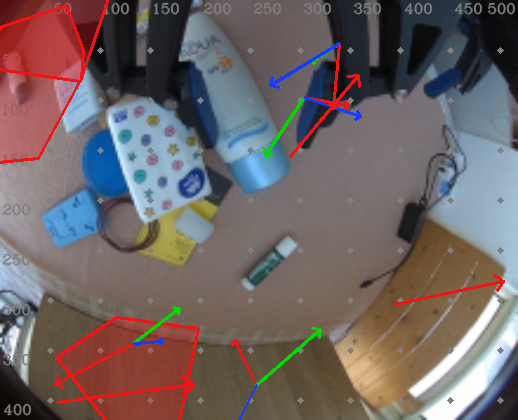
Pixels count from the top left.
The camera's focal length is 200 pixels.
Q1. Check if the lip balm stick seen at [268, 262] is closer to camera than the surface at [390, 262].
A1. yes

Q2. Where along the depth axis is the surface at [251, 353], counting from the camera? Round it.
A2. 10 in

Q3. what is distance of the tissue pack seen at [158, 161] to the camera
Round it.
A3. 4 in

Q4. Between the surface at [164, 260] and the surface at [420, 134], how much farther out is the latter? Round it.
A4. 3 in

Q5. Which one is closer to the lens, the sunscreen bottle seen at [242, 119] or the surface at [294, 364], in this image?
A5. the sunscreen bottle seen at [242, 119]

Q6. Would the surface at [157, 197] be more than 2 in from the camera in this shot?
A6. yes

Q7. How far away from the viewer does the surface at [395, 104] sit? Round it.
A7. 8 in

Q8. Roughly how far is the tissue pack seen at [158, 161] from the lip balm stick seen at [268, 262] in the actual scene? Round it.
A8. 6 in

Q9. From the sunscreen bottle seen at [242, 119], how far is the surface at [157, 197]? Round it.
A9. 3 in

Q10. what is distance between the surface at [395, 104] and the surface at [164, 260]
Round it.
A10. 13 in

